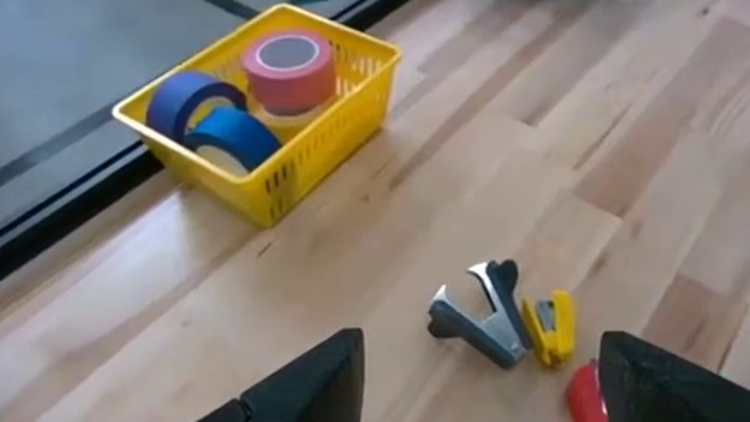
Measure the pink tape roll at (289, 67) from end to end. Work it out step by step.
True size ≈ 5.7 cm
Endpoints: (251, 85), (333, 58)
Apparent size = sqrt((333 - 251)^2 + (85 - 58)^2) = 86 px
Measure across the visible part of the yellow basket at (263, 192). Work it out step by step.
True size ≈ 11.7 cm
Endpoints: (219, 42), (333, 167)
Apparent size = sqrt((333 - 219)^2 + (167 - 42)^2) = 169 px
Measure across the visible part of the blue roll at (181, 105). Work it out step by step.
True size ≈ 5.2 cm
Endpoints: (149, 123), (226, 82)
Apparent size = sqrt((226 - 149)^2 + (123 - 82)^2) = 87 px
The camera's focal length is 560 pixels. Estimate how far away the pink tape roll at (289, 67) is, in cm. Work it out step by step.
Depth = focal length * true size / apparent size = 560 * 5.7 / 86 = 37.1 cm
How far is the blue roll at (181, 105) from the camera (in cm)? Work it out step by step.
Depth = focal length * true size / apparent size = 560 * 5.2 / 87 = 33.5 cm
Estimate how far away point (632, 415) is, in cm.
9.1
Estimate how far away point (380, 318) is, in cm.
31.2
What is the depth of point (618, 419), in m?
0.096
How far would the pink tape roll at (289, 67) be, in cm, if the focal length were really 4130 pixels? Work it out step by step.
Depth = focal length * true size / apparent size = 4130 * 5.7 / 86 = 273.7 cm
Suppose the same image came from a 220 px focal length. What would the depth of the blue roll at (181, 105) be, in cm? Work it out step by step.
Depth = focal length * true size / apparent size = 220 * 5.2 / 87 = 13.1 cm
